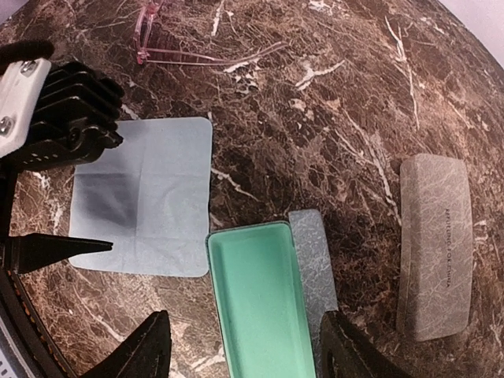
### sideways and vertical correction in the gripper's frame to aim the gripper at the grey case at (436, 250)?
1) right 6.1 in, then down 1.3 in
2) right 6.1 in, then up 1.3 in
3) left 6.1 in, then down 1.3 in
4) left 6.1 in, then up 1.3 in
1)

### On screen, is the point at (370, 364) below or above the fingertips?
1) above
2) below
2)

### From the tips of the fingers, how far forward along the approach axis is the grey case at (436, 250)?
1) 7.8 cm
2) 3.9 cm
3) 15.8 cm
1)

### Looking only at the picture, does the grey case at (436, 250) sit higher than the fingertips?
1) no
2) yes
2)

